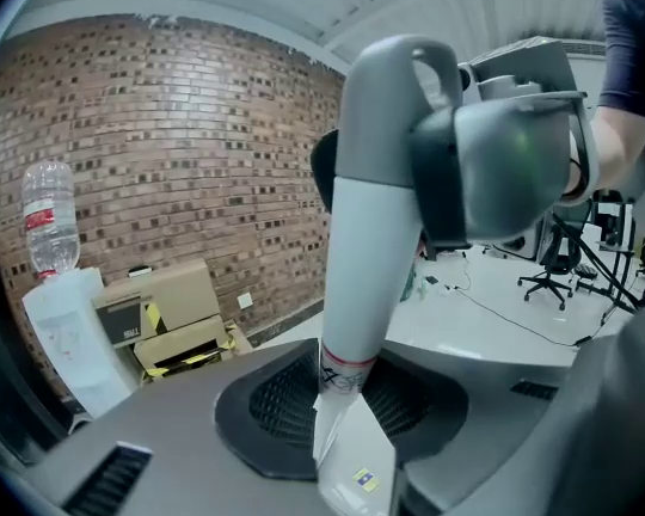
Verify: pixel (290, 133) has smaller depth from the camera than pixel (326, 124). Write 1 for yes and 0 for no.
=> 1
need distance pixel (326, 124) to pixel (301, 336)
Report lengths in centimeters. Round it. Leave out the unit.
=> 182
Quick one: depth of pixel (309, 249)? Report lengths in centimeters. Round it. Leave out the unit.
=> 148
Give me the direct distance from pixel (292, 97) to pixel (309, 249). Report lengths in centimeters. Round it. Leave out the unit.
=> 126
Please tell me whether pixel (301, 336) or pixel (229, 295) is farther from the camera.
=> pixel (301, 336)
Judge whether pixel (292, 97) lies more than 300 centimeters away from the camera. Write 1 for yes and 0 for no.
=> 0
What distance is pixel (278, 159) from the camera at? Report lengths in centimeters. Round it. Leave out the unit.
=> 117
